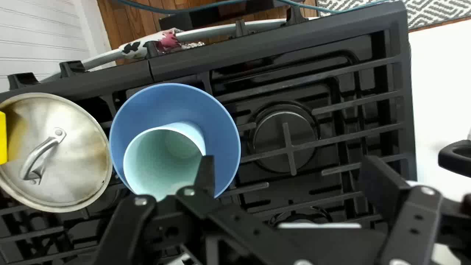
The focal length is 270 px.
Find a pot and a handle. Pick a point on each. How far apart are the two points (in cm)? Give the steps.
Pot: pixel (57, 168), depth ≈ 42.2 cm
Handle: pixel (455, 153), depth ≈ 41.2 cm
Difference across the image ≈ 61.2 cm
Depth difference = 42.2 - 41.2 = 1.0 cm
Straight-line distance = sqrt(difference across the image^2 + depth difference^2) = sqrt(61.2^2 + 1.0^2) = 61.2 cm
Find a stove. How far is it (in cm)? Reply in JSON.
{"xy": [308, 79], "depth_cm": 40.8}
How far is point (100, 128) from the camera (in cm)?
40.4
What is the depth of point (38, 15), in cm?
86.9
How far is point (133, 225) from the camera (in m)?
0.094
